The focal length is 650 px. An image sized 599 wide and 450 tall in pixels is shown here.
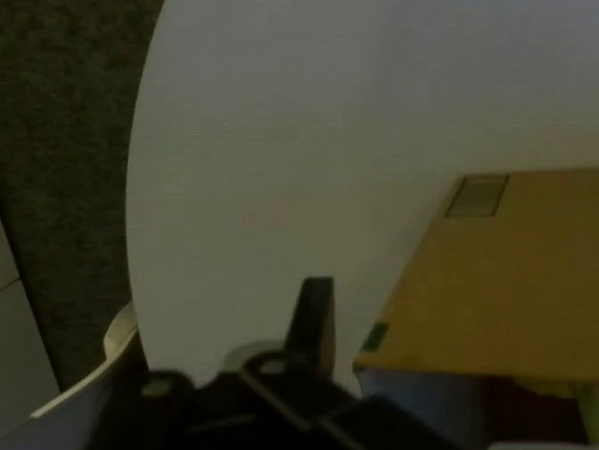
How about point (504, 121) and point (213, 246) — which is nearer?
point (504, 121)

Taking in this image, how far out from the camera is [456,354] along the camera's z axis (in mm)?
351

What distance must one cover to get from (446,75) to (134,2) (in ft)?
3.87

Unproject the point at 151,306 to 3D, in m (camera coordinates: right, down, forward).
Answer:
(-0.174, 0.097, 0.815)

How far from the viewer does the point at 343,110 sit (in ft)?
1.92

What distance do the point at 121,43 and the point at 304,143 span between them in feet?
3.70

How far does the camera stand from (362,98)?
572mm

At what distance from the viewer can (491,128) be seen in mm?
534

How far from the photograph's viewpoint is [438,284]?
41.9cm

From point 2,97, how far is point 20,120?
7.2 centimetres

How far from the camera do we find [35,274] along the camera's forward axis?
2180mm

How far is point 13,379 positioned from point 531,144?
205.2cm

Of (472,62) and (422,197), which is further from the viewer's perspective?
(422,197)

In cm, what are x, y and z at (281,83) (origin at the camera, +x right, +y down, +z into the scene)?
(-1.6, -12.9, 59.9)

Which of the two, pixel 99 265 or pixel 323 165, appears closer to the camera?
pixel 323 165

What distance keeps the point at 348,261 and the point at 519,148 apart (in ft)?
0.70

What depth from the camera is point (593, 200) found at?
464mm

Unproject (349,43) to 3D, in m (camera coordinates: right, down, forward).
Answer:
(0.043, -0.155, 0.553)

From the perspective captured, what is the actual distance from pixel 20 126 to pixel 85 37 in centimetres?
38.1

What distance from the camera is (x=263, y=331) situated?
2.500 ft

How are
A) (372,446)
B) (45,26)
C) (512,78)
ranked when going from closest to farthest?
(372,446) → (512,78) → (45,26)

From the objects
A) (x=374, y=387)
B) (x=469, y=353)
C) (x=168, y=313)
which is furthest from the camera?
(x=168, y=313)

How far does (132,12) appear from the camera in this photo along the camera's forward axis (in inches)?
61.08
